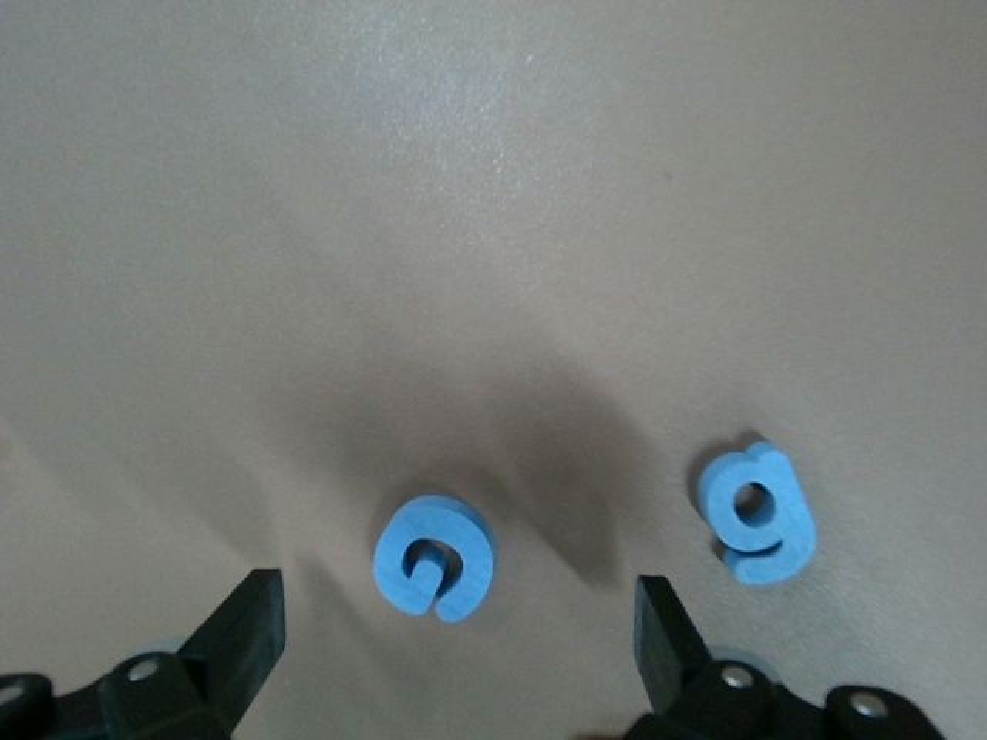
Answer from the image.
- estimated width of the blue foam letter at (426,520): 3 cm
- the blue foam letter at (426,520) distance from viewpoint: 16 cm
